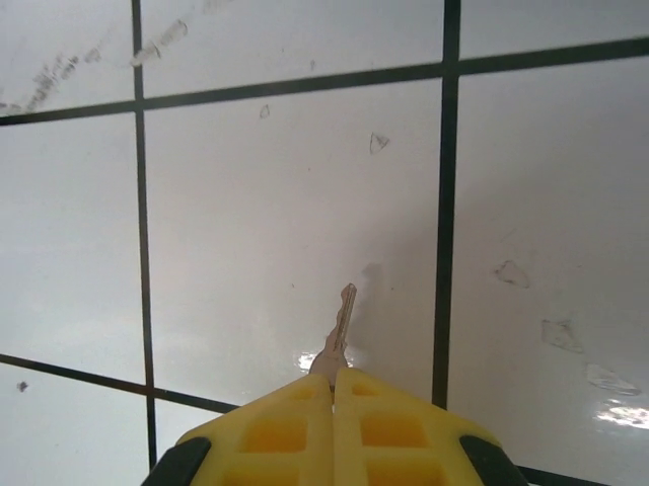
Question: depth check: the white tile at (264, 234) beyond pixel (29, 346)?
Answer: No.

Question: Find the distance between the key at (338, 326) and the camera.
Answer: 11.3 cm.

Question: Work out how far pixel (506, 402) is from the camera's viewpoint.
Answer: 9.9 cm.

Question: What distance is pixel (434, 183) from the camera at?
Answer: 10.1 cm.

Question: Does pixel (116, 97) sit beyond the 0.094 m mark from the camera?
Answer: Yes.

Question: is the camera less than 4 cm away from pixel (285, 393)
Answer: No.

